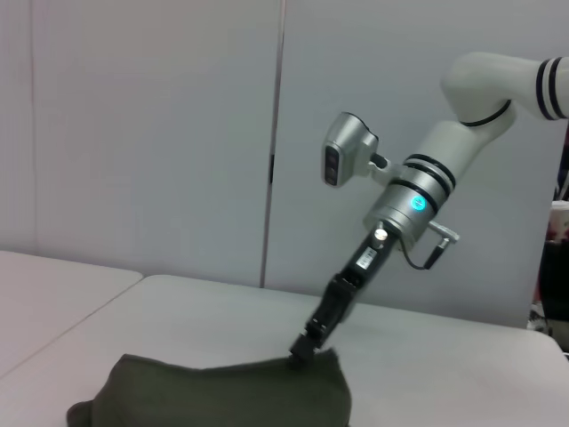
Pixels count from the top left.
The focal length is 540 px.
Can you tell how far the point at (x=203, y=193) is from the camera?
~80.1 cm

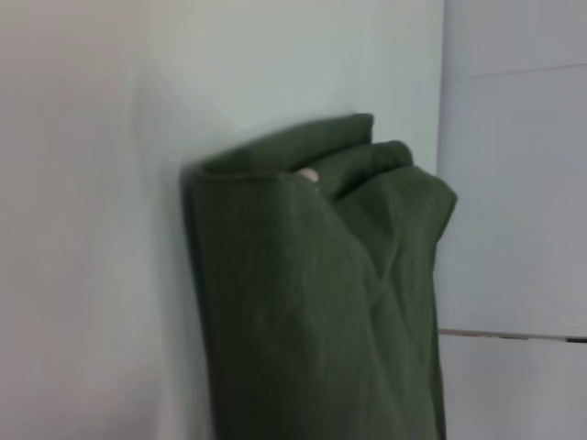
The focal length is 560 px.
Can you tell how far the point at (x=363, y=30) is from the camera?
~41.0 cm

